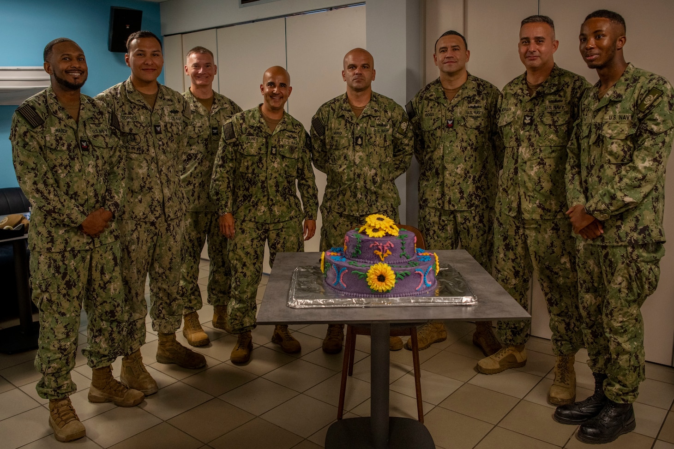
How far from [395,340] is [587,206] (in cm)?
175

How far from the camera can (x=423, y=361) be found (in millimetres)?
3797

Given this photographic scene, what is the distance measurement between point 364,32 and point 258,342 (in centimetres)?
281

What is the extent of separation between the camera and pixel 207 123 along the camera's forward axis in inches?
162

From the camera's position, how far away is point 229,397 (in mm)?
3314

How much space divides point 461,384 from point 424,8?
2933mm

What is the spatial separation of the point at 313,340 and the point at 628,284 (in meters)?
2.31

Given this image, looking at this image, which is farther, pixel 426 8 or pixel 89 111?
pixel 426 8

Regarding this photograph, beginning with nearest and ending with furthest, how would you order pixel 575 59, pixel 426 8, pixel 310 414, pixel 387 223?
pixel 387 223 → pixel 310 414 → pixel 575 59 → pixel 426 8

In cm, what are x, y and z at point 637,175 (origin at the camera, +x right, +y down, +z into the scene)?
(145, -24, 261)

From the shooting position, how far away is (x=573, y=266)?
3195 millimetres

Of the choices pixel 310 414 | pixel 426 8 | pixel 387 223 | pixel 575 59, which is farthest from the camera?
pixel 426 8

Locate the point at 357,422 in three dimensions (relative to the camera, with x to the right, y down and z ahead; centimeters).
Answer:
(11, 105, 289)

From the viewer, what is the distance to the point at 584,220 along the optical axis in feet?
9.15

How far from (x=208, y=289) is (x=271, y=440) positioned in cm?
181

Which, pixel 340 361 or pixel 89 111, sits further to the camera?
pixel 340 361

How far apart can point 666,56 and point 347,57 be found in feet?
6.63

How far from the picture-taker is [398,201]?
12.7ft

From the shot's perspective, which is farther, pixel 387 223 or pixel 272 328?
pixel 272 328

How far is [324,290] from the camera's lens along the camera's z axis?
244 cm

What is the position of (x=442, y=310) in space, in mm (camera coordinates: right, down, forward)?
(423, 347, 2184)

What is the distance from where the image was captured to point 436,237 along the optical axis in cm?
392

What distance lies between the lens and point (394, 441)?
270 cm
